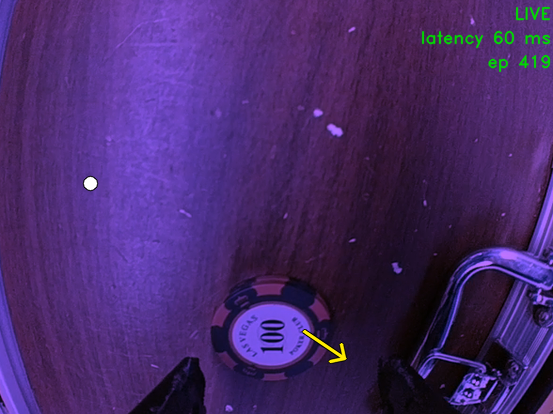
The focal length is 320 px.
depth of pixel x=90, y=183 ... 93 millimeters.
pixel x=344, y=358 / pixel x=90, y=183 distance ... 110 millimeters.
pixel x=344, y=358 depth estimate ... 110 millimeters.
